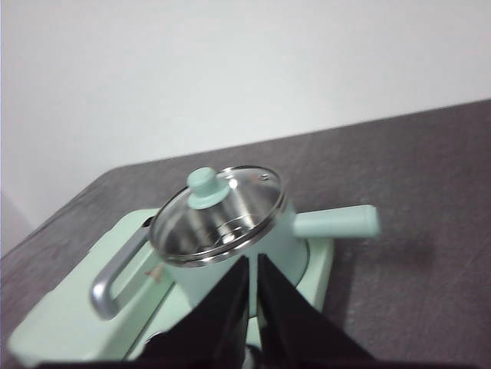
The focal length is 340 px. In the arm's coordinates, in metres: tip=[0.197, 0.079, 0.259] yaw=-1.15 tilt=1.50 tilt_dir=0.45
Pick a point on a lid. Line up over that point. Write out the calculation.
Lid: at (224, 209)
Spot straight below the gripper: below the image
Offset right in the image ≈ -0.066 m
Offset up in the image ≈ 0.221 m
Image right, in the arm's axes = (cos(yaw), sin(yaw)) = (cos(-1.15), sin(-1.15)) = (0.408, -0.913)
Image up, in the arm's axes = (-sin(yaw), cos(yaw)) = (0.913, 0.408)
Move = offset right × image right + offset up × image up = -0.066 × (0.408, -0.913) + 0.221 × (0.913, 0.408) = (0.175, 0.150) m
Goal = tip + move = (0.197, 0.079) + (0.175, 0.150) = (0.372, 0.229) m
Distance to move = √(0.175² + 0.150²) = 0.230 m
Lined up already (within 0.02 m)? 0.230 ≥ 0.02, so no
